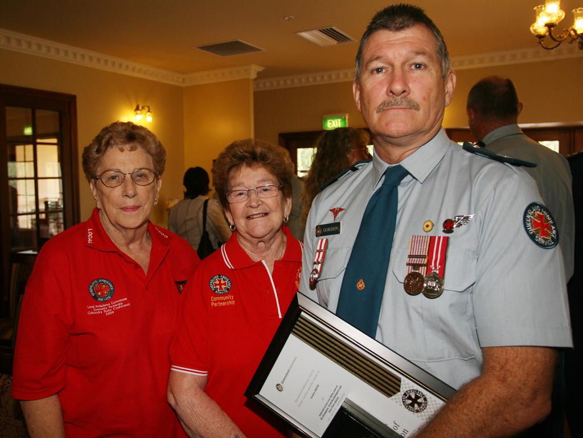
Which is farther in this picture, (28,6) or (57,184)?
(57,184)

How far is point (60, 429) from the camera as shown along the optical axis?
150 centimetres

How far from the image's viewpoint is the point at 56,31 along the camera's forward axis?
19.2 ft

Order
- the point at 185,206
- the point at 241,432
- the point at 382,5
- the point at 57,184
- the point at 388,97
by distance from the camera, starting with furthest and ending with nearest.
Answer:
the point at 57,184, the point at 382,5, the point at 185,206, the point at 241,432, the point at 388,97

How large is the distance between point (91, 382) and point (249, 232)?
0.75 meters

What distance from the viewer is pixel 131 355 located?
1.57 metres

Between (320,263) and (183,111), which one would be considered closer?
(320,263)

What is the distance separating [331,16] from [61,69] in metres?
4.00

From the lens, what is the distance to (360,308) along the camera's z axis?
3.81 ft

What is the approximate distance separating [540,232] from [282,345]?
637 mm

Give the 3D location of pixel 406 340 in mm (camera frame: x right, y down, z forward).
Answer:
(275, 290, 1088)

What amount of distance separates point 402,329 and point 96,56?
23.8 feet

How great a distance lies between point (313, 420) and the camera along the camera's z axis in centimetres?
108

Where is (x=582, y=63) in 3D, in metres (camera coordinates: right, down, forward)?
(4.26, -2.28, 6.63)

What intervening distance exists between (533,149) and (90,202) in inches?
248

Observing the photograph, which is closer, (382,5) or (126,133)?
(126,133)

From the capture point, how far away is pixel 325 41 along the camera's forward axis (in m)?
6.41

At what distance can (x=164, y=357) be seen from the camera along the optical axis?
1.63 m

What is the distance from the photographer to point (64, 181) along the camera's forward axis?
6.69 m

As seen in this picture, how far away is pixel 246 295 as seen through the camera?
163cm

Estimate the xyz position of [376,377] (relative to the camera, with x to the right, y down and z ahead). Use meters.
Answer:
(0.19, 0.36, 1.03)

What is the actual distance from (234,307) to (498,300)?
36.0 inches

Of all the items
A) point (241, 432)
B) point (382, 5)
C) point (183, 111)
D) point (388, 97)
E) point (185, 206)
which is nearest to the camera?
point (388, 97)
